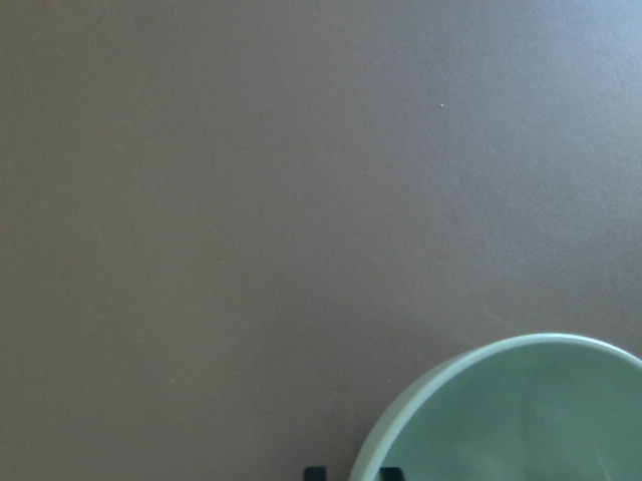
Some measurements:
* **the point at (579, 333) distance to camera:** 20.9 centimetres
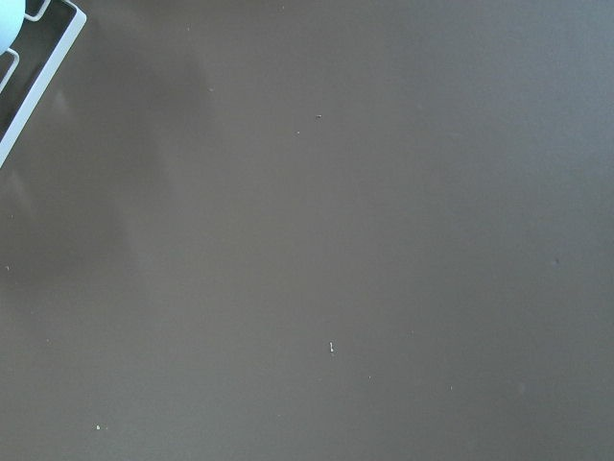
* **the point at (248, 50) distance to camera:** 36.5 centimetres
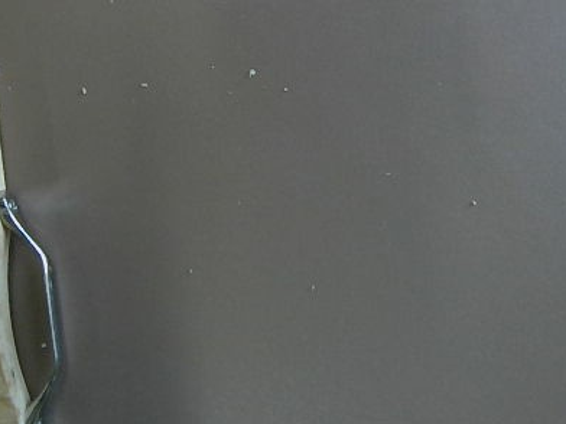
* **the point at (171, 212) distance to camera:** 32.0 centimetres
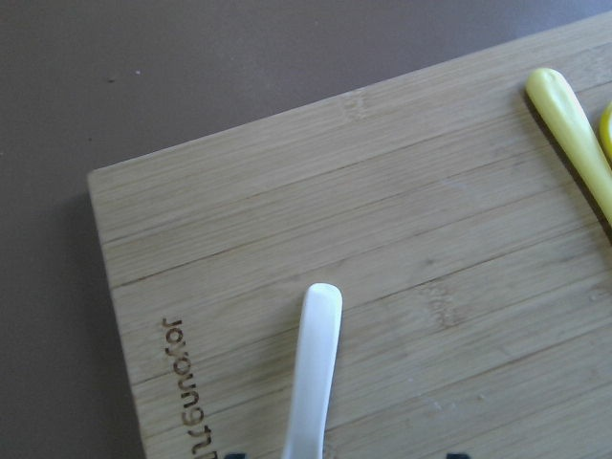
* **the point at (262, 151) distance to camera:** 22.6 centimetres
